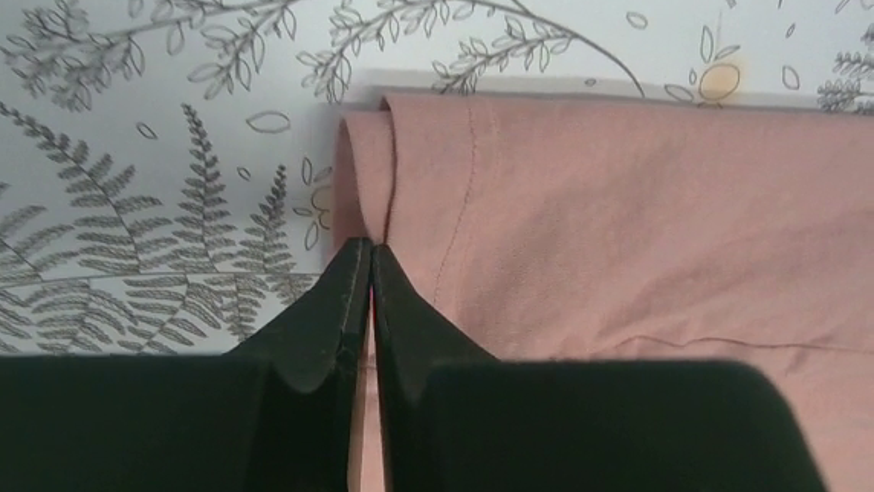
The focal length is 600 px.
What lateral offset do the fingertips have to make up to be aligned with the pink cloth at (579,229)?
About 0.061 m to the right, I think.

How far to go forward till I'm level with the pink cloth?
Close to 0.019 m.

